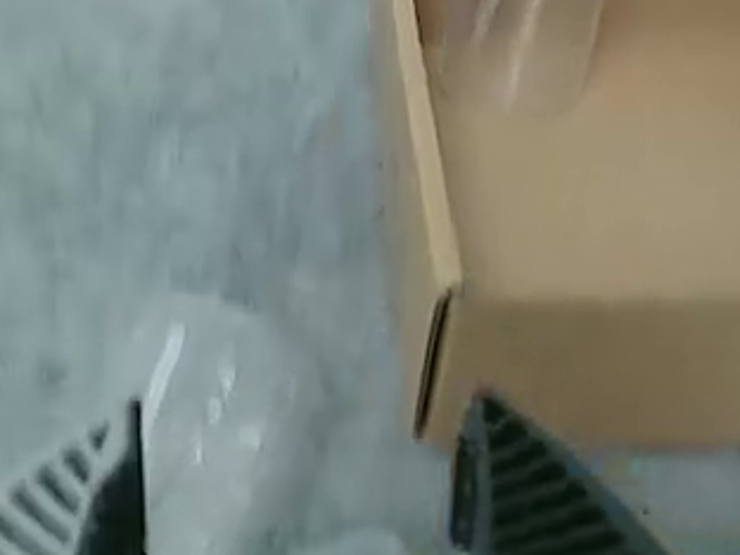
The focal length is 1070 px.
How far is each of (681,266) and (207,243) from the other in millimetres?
120

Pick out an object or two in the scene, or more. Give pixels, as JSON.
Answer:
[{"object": "clear bottle", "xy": [202, 392]}]

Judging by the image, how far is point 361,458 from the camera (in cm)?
23.5

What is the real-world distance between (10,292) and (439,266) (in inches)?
4.68

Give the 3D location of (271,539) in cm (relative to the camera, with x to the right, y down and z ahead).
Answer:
(-2.0, 5.4, 22.1)

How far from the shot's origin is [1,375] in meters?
0.244

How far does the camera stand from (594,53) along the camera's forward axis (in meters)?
0.336

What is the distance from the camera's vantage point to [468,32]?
312 mm

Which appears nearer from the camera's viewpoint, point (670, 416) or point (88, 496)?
point (88, 496)

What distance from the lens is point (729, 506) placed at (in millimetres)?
234

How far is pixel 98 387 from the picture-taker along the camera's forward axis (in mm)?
243

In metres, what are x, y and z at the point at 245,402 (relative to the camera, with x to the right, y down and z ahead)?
(-0.028, 0.028, 0.243)

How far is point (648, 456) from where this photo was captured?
24.0cm

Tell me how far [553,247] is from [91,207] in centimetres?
12.2

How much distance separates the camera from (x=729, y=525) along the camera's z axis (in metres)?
0.231

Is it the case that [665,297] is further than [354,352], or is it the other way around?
[354,352]

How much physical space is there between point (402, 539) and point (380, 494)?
1.1 centimetres
